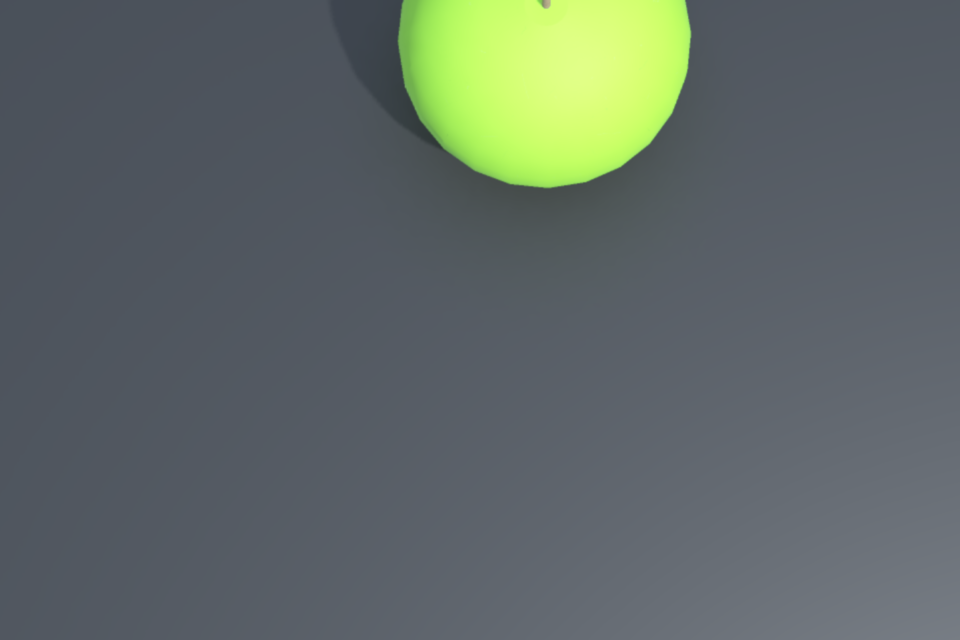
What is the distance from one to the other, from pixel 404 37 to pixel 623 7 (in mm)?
64

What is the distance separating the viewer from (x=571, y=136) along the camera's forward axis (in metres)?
0.789

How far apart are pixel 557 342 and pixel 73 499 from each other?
14.7 cm

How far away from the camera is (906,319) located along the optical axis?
841 millimetres

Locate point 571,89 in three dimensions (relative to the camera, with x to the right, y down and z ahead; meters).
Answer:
(0.025, -0.062, 0.781)

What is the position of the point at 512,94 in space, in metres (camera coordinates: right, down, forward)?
(0.009, -0.061, 0.782)

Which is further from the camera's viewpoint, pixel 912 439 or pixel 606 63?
pixel 912 439

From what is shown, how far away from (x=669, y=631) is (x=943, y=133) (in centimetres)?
16.7

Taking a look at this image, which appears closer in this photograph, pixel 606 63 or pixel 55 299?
pixel 606 63

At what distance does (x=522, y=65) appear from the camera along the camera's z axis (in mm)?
779

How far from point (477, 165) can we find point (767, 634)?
15.7 centimetres

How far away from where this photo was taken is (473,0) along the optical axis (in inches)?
30.86

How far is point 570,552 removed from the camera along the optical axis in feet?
2.725

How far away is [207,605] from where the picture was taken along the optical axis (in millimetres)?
829

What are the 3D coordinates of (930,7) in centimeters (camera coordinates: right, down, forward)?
(13.3, -9.2, 85.7)

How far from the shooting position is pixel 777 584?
0.829 m

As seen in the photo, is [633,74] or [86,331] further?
[86,331]

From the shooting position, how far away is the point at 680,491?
0.833 m

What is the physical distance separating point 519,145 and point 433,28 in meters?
0.040

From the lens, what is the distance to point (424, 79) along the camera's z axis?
79.7 cm
